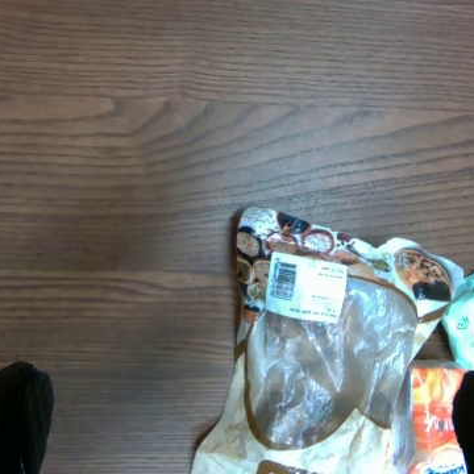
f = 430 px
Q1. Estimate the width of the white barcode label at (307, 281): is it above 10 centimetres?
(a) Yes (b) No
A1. (b) No

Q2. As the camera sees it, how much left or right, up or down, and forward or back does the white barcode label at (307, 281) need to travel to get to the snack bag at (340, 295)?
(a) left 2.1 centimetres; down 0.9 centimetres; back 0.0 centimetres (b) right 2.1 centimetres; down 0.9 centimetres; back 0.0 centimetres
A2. (b) right 2.1 centimetres; down 0.9 centimetres; back 0.0 centimetres

